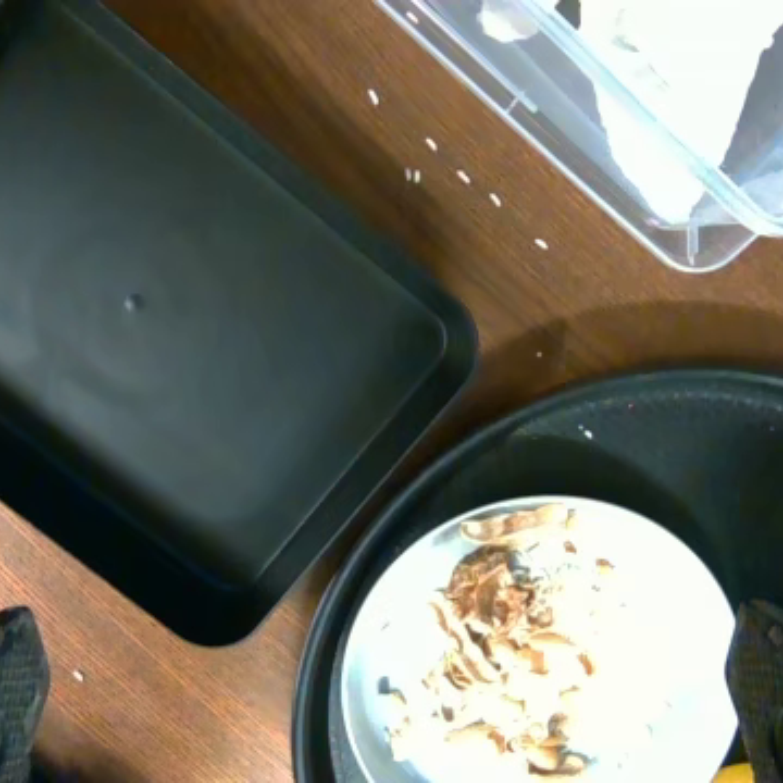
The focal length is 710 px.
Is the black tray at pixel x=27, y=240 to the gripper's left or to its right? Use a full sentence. In this image, the black tray at pixel x=27, y=240 sits on the gripper's left.
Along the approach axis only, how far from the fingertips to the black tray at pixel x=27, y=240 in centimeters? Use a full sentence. The along-axis distance from the fingertips to the black tray at pixel x=27, y=240 works out to 24.9 centimetres.
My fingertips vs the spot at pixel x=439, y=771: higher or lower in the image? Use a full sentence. The fingertips are higher in the image.
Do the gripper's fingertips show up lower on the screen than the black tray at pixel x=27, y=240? Yes.
